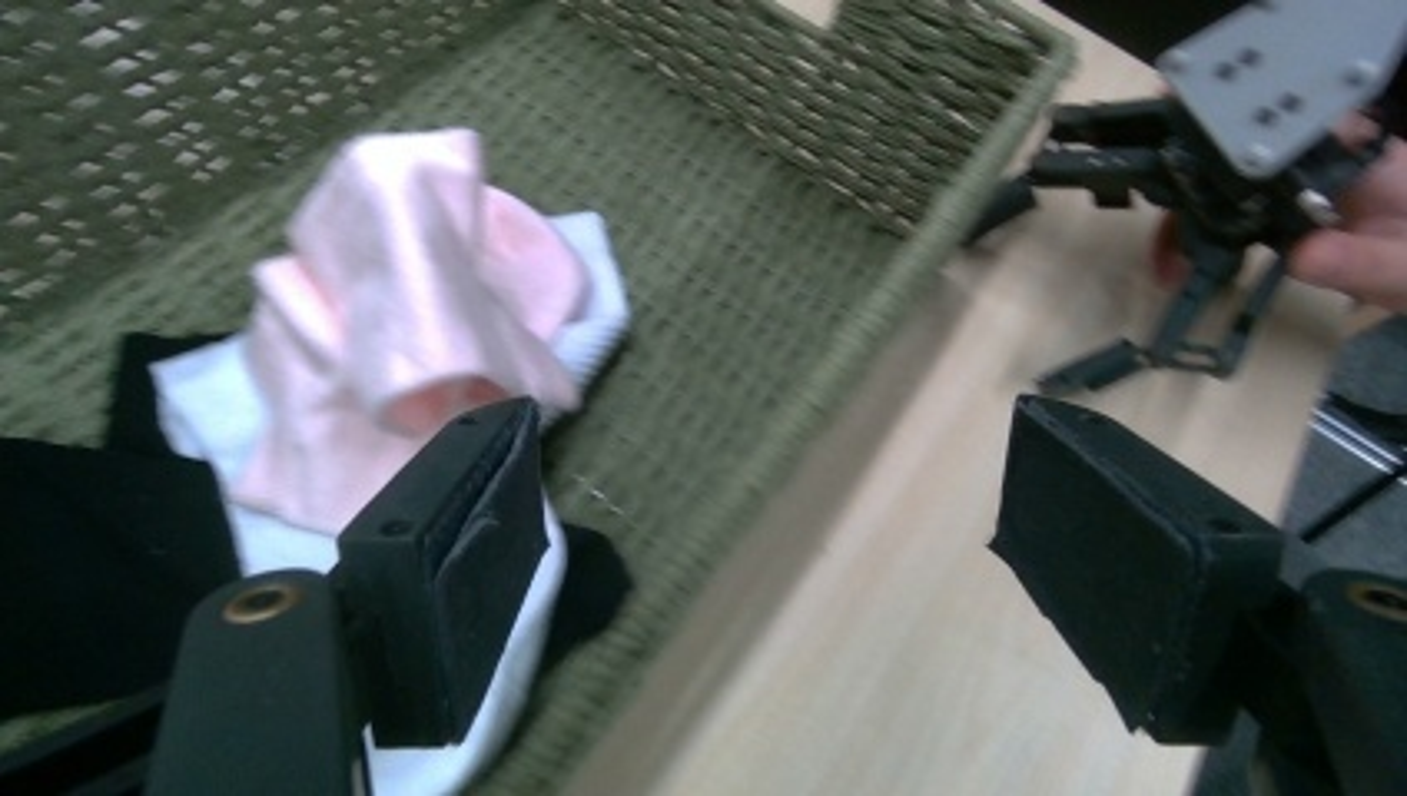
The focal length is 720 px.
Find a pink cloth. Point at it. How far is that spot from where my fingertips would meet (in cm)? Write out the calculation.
Where the fingertips would meet: pixel (769, 439), depth ≈ 11.2 cm
Pink cloth: pixel (423, 293), depth ≈ 18.6 cm
Ahead = object depth - fingertip depth = 18.6 - 11.2 = 7.4 cm
Right of the fingertips ≈ -8.3 cm
Down from the fingertips ≈ -3.4 cm
Distance = √(ahead² + right² + down²) = √(7.4² + (-8.3)² + (-3.4)²) = 11.6 cm
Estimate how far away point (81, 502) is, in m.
0.209
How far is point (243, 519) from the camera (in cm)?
21.1
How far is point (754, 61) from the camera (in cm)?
32.5
